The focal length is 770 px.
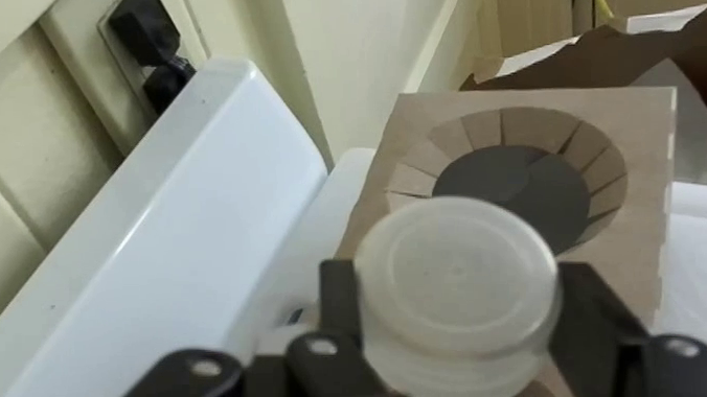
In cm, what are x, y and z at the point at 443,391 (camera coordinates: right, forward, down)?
(1.9, 15.9, 4.0)

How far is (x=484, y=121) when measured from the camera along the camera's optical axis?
0.307 meters

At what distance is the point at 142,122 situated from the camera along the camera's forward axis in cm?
40.8

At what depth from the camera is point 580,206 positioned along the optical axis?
0.280 meters

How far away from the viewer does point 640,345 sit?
0.425 ft

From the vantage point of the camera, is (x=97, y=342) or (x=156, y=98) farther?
(x=156, y=98)

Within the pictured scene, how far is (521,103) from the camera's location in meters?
0.307

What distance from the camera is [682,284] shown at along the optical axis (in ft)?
1.072

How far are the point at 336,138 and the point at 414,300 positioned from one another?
1.498ft

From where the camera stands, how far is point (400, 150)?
1.007ft

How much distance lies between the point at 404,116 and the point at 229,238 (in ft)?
0.383

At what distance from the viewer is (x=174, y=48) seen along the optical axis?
39.6cm

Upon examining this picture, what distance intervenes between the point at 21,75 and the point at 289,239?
0.507 feet

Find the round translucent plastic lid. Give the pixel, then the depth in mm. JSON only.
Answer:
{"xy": [458, 277], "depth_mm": 163}

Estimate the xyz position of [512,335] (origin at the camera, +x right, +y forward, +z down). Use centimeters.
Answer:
(3.2, 15.4, 2.8)

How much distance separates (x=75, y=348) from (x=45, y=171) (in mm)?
100

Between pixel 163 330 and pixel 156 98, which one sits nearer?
pixel 163 330

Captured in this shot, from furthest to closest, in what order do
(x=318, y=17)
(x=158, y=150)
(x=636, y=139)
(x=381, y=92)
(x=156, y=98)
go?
1. (x=381, y=92)
2. (x=318, y=17)
3. (x=156, y=98)
4. (x=158, y=150)
5. (x=636, y=139)
